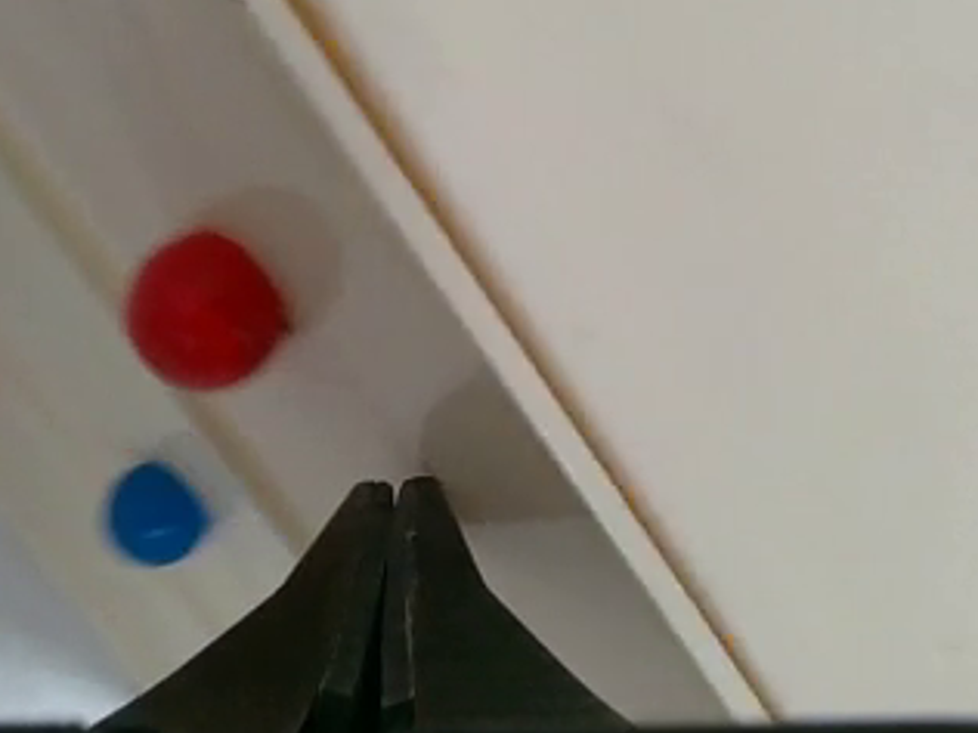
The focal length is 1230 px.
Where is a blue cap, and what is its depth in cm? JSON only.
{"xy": [159, 521], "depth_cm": 21.4}
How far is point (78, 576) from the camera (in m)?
0.306
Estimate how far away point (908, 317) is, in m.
0.156
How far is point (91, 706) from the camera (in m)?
0.329
